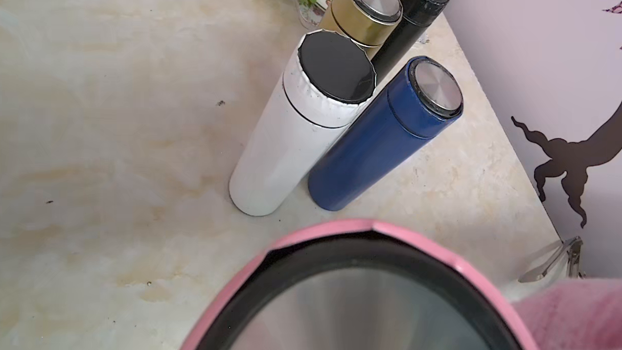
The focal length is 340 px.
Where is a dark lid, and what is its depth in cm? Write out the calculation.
Location: (337, 66)
Edge pixels: (304, 37), (369, 95)
Size in the image = √((369 - 304)² + (95 - 37)²) = 87 px
Actual size ≈ 6.0 cm
Distance from the camera = focal length · actual size / size in the image = 340 · 6.0 / 87 = 23.4 cm
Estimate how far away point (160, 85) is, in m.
0.41
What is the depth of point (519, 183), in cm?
67.9
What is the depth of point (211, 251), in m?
0.36
